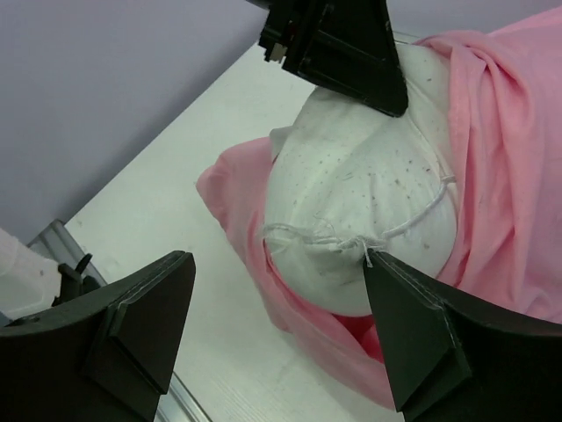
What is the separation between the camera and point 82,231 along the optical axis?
0.658m

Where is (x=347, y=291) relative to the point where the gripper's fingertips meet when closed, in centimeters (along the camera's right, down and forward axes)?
(4.0, 2.2, 3.3)

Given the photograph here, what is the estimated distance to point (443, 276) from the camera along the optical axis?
198 mm

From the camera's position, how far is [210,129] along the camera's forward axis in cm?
67.6

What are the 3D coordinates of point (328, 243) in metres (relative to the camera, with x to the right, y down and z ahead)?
(0.025, 0.014, 0.166)

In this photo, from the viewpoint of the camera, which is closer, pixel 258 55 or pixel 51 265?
pixel 51 265

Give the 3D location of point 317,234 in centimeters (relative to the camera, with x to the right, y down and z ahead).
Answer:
(2.0, 1.0, 17.0)

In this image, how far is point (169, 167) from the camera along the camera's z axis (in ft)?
2.174

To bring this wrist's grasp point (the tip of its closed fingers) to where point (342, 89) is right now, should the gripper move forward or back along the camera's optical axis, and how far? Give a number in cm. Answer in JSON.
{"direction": "forward", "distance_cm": 5.3}

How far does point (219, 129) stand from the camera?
66.7 cm

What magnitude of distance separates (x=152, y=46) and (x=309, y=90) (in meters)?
0.334

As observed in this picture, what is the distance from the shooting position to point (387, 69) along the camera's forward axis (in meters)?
0.200

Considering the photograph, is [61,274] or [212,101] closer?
[61,274]

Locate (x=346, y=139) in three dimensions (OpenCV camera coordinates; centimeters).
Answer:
(4.0, -4.3, 20.1)

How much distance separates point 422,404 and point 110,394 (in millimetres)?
79

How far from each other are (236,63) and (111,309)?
0.755 m

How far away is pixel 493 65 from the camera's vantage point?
0.640 feet

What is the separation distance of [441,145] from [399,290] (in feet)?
0.400

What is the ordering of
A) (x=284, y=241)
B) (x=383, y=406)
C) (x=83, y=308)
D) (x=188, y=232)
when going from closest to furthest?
(x=83, y=308), (x=284, y=241), (x=383, y=406), (x=188, y=232)

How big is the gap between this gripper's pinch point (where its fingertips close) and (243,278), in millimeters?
368

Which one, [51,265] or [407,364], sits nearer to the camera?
[407,364]

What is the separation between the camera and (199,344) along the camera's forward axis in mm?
481

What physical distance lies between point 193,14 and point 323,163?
68.4cm

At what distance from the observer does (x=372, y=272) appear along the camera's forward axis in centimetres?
14.1

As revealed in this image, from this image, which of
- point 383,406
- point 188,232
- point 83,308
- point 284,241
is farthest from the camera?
point 188,232

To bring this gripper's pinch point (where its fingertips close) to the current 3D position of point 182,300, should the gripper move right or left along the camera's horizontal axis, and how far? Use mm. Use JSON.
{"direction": "left", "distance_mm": 35}

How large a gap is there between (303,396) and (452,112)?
1.162ft
